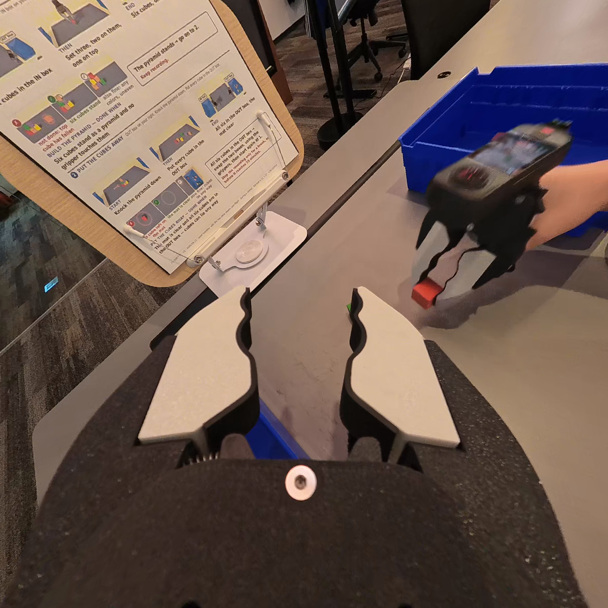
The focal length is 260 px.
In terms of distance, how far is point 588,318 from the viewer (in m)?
0.297

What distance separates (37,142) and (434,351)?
0.420m

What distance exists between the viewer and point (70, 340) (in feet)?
6.185

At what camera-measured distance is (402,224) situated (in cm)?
45.9

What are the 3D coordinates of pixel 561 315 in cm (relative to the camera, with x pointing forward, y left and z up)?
(30.7, -31.0, -1.4)

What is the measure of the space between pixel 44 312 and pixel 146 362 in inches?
122.63

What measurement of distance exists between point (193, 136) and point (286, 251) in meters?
0.239

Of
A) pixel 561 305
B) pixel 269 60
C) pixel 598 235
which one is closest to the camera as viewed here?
pixel 561 305

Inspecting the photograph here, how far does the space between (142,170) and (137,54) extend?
0.124m

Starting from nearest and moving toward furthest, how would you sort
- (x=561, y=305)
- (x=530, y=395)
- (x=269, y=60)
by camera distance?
(x=530, y=395), (x=561, y=305), (x=269, y=60)

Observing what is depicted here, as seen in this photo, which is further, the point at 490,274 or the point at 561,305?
the point at 561,305

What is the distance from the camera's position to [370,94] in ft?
7.047

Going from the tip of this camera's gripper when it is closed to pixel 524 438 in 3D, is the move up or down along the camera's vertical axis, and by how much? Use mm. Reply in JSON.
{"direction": "down", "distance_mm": 146}

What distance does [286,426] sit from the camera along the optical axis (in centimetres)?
34.7

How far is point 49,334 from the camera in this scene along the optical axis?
2.023 metres

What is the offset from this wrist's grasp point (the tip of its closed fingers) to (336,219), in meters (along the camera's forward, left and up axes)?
(0.378, -0.067, 0.166)

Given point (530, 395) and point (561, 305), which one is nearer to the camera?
point (530, 395)

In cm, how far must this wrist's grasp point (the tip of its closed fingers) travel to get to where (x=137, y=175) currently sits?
31.4

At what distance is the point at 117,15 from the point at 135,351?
0.496 meters

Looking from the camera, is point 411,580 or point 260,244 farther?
point 260,244

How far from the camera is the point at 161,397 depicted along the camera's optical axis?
69 mm

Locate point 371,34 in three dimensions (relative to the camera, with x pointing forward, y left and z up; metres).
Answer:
(2.836, -0.755, 2.991)

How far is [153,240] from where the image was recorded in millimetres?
346

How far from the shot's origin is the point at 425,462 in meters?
0.057

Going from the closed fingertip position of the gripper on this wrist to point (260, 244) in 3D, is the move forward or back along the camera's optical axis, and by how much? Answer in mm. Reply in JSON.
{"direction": "forward", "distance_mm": 396}

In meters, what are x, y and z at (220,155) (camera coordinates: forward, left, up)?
(0.365, 0.119, 0.212)

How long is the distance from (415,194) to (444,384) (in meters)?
0.499
